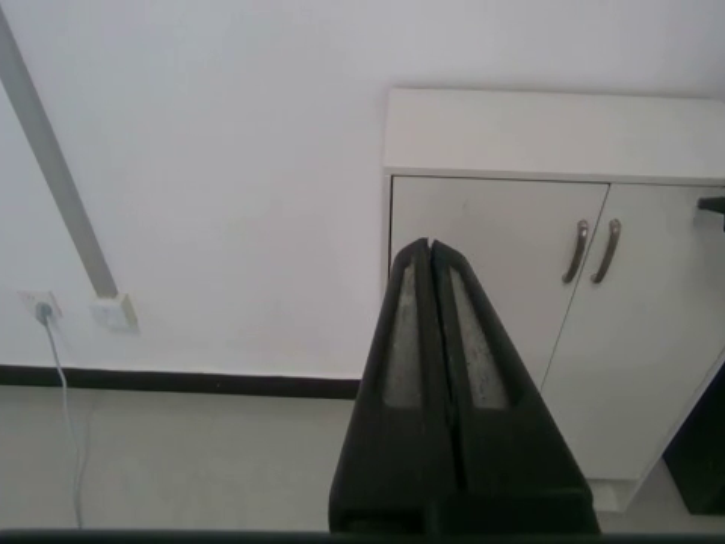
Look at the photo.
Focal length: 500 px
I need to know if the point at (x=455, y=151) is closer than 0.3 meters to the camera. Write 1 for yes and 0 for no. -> 0
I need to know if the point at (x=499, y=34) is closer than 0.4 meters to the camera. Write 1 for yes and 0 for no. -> 0
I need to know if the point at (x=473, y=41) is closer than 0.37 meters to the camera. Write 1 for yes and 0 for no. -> 0
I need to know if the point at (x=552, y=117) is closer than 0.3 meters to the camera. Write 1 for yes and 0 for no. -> 0
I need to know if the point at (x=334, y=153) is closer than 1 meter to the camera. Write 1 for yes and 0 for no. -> 1
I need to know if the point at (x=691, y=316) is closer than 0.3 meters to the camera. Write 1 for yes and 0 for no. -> 0
